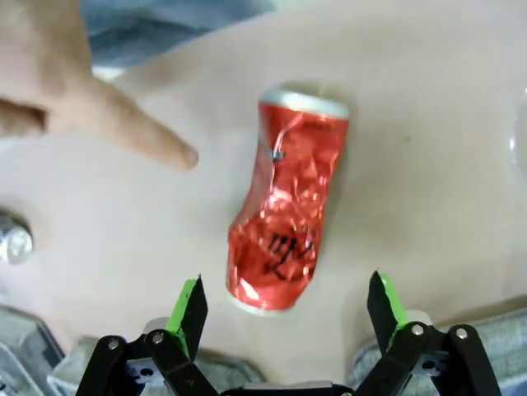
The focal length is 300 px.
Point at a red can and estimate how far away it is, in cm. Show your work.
Location: (287, 206)
Opposite edges: (248, 194), (324, 212)
Size in the image = sqrt((324 - 248)^2 + (212 - 194)^2) = 78 px
Real size ≈ 4.3 cm
Distance from the camera = focal length * real size / size in the image = 300 * 4.3 / 78 = 16.5 cm
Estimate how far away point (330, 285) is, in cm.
21.8
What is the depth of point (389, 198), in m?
0.187
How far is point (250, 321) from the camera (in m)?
0.248
